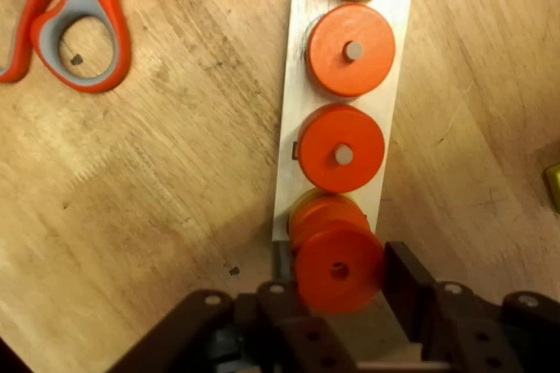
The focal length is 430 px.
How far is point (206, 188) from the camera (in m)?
0.230
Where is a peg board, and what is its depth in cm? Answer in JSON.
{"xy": [305, 97], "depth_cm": 20.5}
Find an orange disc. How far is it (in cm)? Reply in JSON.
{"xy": [339, 142], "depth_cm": 18.5}
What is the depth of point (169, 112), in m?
0.219
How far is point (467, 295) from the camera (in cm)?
12.5
